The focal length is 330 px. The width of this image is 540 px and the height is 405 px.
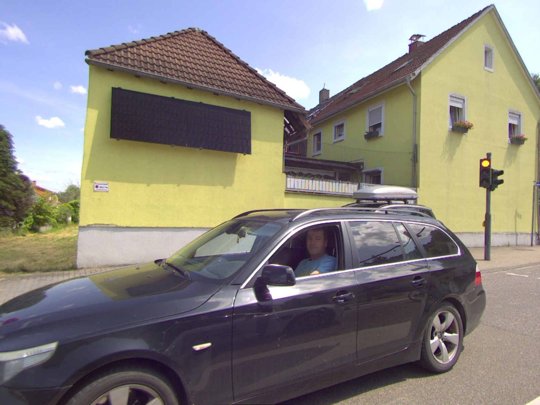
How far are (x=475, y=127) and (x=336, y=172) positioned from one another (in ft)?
19.8

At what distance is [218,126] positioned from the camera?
28.0ft

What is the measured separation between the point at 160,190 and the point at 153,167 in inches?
22.5

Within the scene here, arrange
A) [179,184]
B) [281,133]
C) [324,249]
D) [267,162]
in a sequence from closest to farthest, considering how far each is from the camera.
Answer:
1. [324,249]
2. [179,184]
3. [267,162]
4. [281,133]

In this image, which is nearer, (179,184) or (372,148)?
(179,184)

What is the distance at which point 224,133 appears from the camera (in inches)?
336

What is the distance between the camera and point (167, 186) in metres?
7.99

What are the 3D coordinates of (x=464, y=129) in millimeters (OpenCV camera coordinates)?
(7830, -2821, 13776)

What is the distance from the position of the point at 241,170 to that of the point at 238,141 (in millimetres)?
743

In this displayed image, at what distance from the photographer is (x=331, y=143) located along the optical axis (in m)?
17.7

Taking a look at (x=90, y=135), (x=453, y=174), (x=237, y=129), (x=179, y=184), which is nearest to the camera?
(x=90, y=135)

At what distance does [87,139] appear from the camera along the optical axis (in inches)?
282

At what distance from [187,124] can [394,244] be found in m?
5.85

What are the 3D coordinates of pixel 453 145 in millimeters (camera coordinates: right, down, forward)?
(7206, -2144, 13413)

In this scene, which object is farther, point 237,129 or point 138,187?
point 237,129

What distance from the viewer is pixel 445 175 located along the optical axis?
43.2ft

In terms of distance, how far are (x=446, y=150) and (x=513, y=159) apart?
4.70 m

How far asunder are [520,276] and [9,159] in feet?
129

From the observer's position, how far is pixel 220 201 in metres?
8.66

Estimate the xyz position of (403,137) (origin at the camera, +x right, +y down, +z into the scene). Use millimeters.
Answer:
(5125, -2384, 13044)

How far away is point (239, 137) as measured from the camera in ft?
28.8

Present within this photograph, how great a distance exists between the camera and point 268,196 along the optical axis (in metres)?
9.35
